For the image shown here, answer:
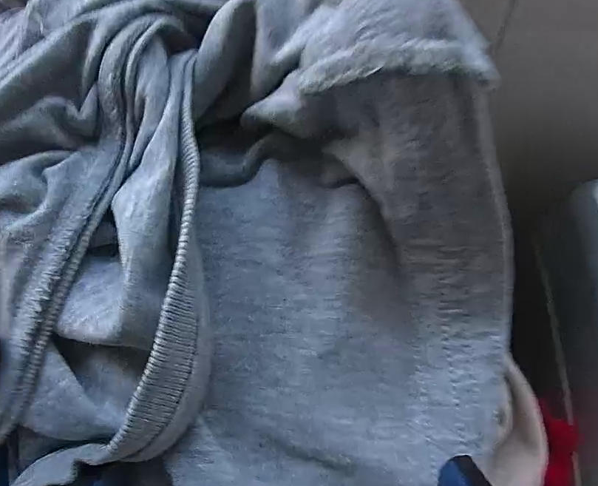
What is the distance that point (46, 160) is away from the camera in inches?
3.97

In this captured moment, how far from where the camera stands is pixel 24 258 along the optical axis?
9.2 cm

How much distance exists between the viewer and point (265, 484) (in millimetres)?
96

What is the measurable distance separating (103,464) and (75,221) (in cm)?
5.5

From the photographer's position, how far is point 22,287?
9.1 centimetres

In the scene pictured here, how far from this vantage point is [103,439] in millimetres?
88

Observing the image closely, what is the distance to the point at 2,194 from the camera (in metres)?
0.09

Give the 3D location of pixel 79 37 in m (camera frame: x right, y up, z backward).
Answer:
(-0.058, 0.059, -0.105)

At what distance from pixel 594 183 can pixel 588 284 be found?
65 mm

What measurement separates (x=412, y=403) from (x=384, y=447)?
0.046ft

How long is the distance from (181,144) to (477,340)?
8.9 cm

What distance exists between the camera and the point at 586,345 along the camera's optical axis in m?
0.23

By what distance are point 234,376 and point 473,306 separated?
0.208 ft

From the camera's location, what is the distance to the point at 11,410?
0.09 meters

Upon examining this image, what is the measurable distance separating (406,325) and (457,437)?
3.4 cm

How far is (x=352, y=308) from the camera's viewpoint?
0.11 metres

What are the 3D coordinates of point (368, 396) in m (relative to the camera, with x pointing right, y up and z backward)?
(0.018, -0.038, -0.108)

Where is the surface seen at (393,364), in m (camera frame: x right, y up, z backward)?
(0.024, -0.030, -0.112)
